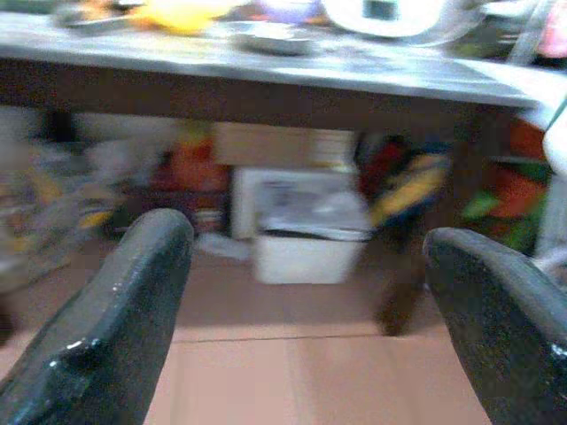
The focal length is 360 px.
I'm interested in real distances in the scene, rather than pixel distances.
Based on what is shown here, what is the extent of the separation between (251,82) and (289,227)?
19.77 inches

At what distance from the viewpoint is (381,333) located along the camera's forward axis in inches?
41.10

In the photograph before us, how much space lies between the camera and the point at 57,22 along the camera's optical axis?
0.601 meters

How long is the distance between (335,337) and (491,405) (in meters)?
0.998

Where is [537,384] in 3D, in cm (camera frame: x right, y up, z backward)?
(4.3, -3.0, -6.2)

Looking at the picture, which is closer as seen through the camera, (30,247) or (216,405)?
(216,405)

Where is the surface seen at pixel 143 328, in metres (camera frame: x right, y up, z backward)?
(-0.028, -0.023, -0.070)

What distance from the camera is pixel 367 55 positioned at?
0.730 meters

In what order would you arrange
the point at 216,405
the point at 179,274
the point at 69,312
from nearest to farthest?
1. the point at 69,312
2. the point at 179,274
3. the point at 216,405

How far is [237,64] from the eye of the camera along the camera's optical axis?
538mm

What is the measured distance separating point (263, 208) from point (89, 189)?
519 millimetres

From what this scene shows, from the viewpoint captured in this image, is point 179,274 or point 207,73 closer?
point 179,274

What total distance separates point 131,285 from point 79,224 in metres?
1.101

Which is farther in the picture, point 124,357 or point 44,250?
point 44,250

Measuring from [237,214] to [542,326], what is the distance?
1.176m

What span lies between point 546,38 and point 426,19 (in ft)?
0.926

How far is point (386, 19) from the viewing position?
0.896 meters

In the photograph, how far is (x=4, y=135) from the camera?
38.86 inches

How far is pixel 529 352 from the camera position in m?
0.063

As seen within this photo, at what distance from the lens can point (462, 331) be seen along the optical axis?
0.275 feet

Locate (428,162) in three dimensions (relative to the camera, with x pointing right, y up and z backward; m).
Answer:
(0.389, 0.132, -0.987)

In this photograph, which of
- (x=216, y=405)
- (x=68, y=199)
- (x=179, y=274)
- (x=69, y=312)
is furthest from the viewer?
(x=68, y=199)

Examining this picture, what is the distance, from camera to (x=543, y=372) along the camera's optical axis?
6.1 cm
